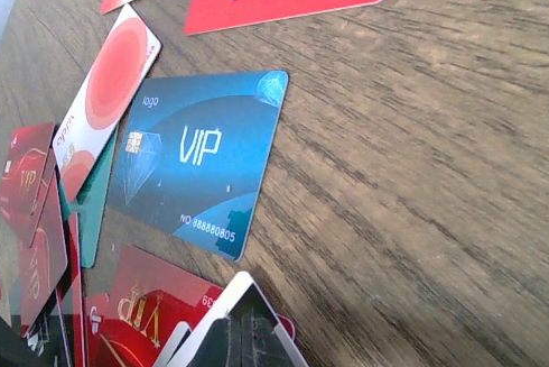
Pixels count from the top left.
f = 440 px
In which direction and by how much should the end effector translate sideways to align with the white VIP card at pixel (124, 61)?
5.2 centimeters to the left
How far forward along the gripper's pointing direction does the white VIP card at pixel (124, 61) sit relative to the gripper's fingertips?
approximately 12.9 centimeters
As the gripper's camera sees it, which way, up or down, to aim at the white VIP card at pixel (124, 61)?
up
